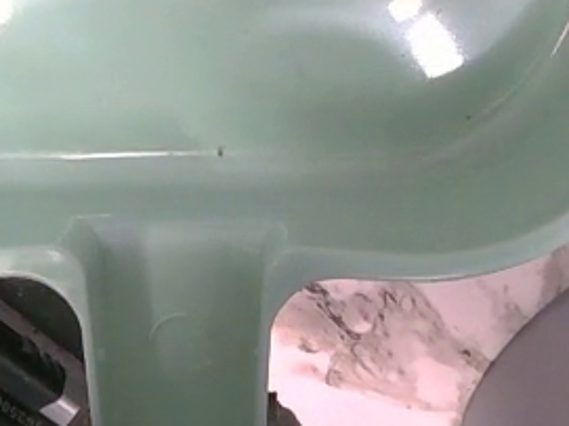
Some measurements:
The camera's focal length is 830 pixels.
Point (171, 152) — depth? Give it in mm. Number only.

138

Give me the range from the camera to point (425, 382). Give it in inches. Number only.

9.1

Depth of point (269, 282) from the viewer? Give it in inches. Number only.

4.4

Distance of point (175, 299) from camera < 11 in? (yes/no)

yes

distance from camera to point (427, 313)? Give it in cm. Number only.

21.1

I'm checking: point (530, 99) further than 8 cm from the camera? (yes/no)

yes

